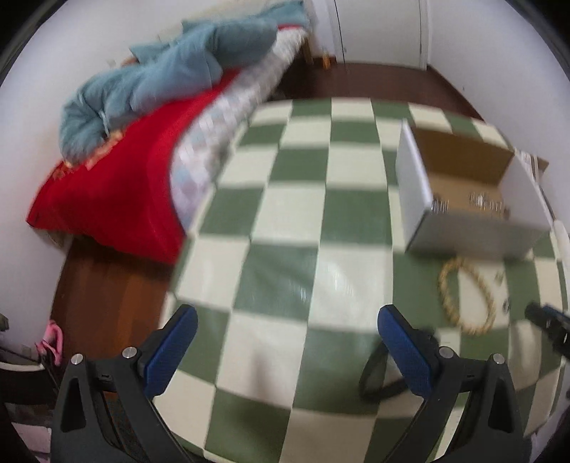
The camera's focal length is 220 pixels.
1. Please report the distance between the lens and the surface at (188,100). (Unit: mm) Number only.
402
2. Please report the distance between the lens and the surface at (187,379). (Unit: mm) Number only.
175
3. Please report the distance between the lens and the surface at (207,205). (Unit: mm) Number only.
279
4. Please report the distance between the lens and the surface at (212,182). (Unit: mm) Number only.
300
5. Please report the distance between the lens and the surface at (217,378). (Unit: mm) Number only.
172
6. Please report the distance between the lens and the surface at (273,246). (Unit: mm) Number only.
229
